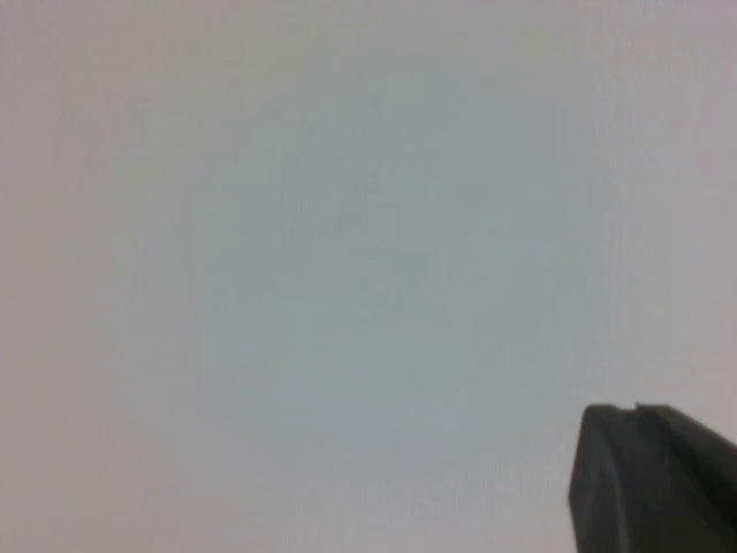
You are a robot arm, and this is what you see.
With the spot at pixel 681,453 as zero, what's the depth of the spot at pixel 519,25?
Roughly 18.4 cm farther from the camera.

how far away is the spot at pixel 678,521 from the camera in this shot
8.0 cm from the camera.

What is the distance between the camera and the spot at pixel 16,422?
The depth is 30.4 cm.

